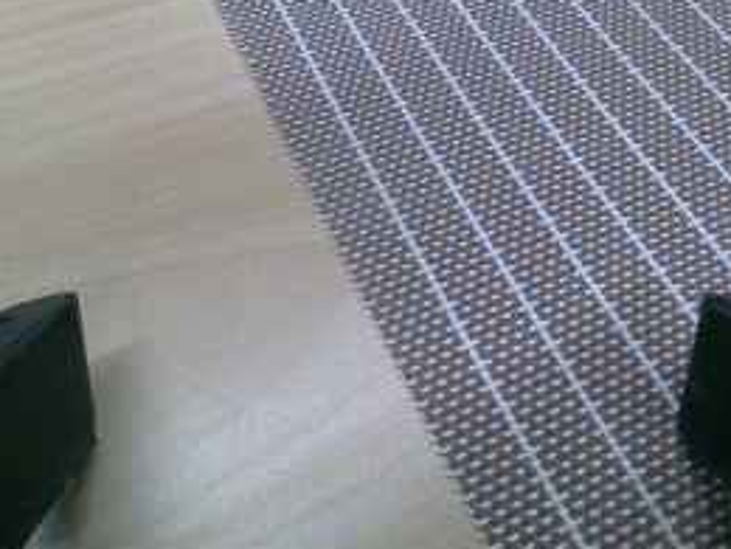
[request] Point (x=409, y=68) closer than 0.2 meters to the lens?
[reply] Yes.
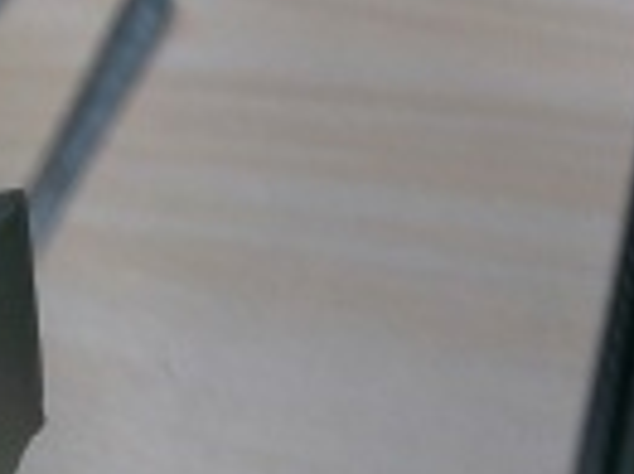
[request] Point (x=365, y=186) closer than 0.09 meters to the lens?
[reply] No.
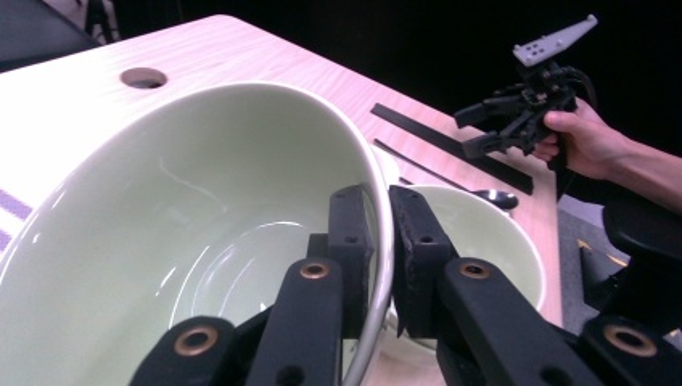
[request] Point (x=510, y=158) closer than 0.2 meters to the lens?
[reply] No.
